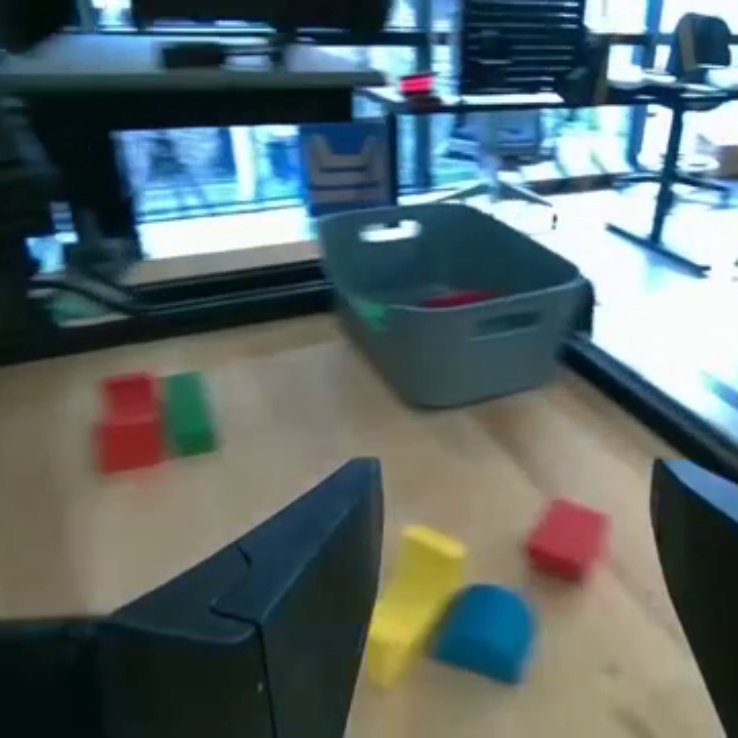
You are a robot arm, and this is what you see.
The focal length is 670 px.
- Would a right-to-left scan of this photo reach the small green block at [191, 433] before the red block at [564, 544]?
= no
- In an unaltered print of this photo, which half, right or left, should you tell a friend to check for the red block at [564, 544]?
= right
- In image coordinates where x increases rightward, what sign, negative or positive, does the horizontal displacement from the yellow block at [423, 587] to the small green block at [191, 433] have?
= negative
